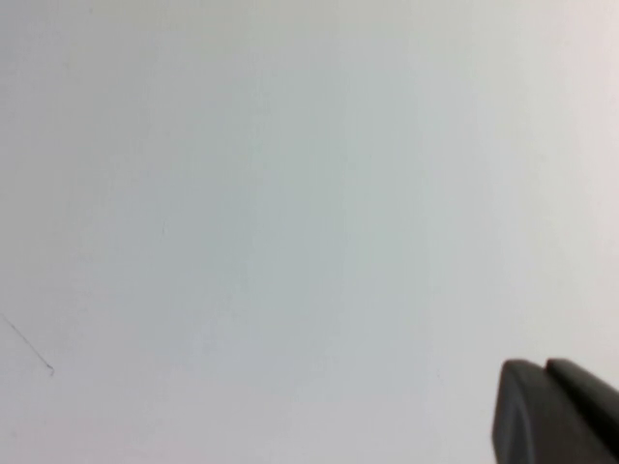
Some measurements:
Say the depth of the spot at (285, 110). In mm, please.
407
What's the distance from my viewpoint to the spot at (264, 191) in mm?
409
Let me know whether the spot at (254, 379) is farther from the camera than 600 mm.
no
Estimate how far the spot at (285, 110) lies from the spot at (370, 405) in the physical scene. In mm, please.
215
